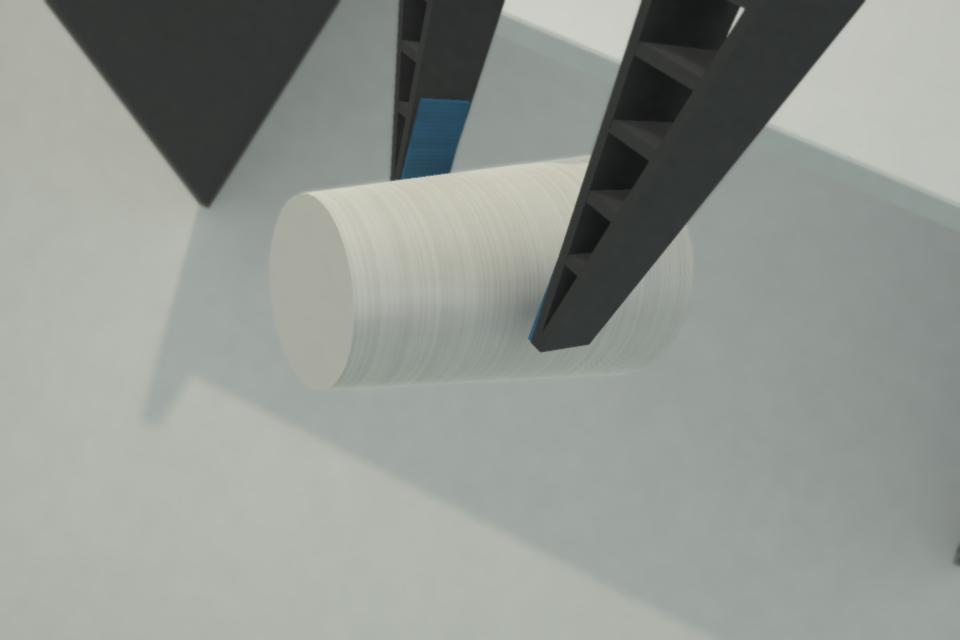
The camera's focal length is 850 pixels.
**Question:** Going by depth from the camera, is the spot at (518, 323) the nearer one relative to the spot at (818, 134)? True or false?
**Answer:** true

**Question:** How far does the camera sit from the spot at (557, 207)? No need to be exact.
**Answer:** Somewhere near 0.23 m.

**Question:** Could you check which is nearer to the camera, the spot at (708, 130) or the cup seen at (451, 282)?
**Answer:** The spot at (708, 130) is nearer.

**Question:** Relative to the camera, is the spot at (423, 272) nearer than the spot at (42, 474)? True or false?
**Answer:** true

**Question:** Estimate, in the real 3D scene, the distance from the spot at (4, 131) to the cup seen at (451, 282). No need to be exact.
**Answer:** About 1.62 m apart.

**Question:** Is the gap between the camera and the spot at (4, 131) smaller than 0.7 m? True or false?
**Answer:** false

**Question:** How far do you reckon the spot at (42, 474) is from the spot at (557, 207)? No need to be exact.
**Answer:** It comes to 1.38 m.

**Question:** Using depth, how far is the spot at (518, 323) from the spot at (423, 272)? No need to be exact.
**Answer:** Looks like 0.03 m.

